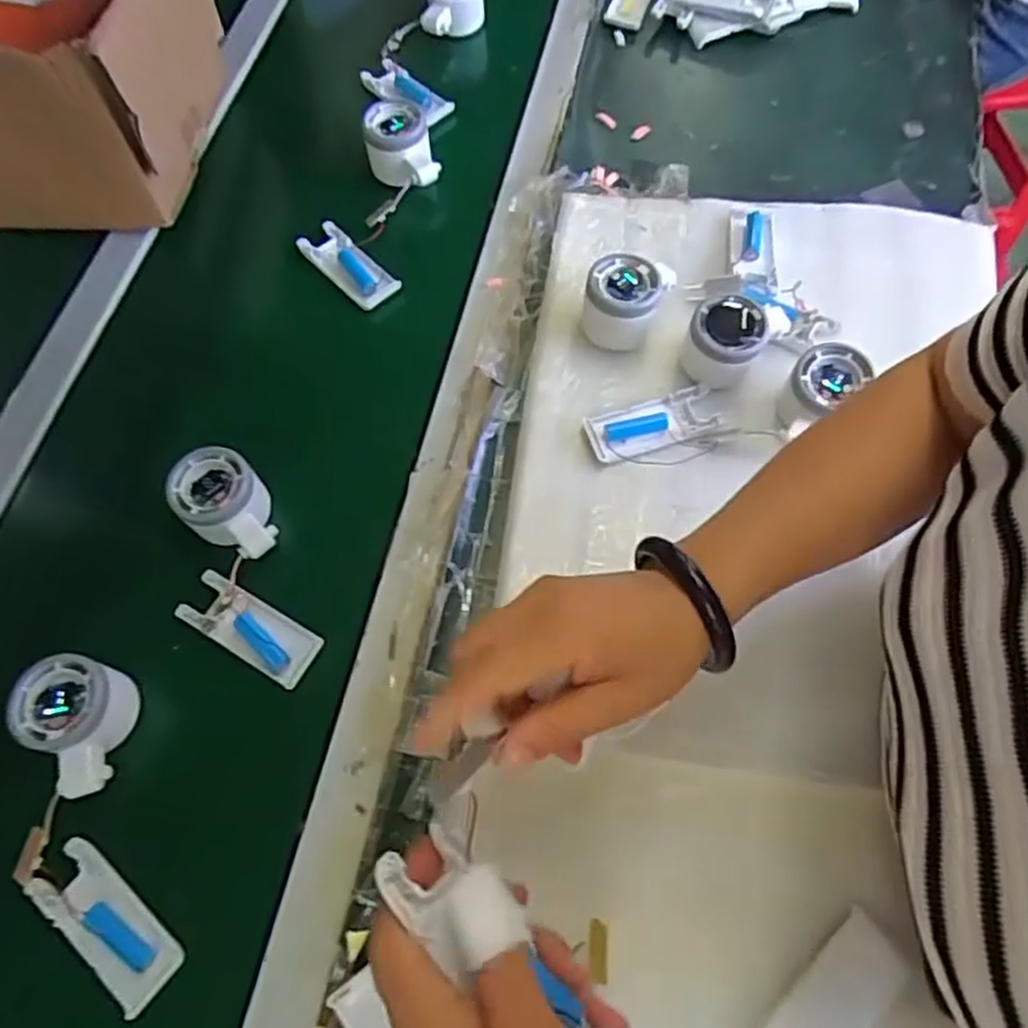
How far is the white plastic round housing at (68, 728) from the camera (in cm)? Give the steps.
Edges: (116, 670), (58, 796)
Actual span ≈ 8.9 cm
Span in pixels = √((116 - 58)² + (796 - 670)²) = 139 px
Focal length ≈ 730 px
Depth = focal length · actual span / span in pixels = 730 · 8.9 / 139 = 46.7 cm
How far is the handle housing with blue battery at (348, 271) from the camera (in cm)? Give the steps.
Edges: (299, 237), (376, 308)
Actual span ≈ 9.4 cm
Span in pixels = √((376 - 299)² + (308 - 237)²) = 105 px
Depth = focal length · actual span / span in pixels = 730 · 9.4 / 105 = 65.4 cm
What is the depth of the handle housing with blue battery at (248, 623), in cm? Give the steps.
Edges: (180, 604), (299, 682)
Actual span ≈ 10.0 cm
Span in pixels = √((299 - 180)² + (682 - 604)²) = 142 px
Depth = focal length · actual span / span in pixels = 730 · 10.0 / 142 = 51.4 cm
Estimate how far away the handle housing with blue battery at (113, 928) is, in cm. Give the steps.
Edges: (31, 876), (145, 1009)
Actual span ≈ 10.5 cm
Span in pixels = √((145 - 31)² + (1009 - 876)²) = 175 px
Depth = focal length · actual span / span in pixels = 730 · 10.5 / 175 = 43.8 cm
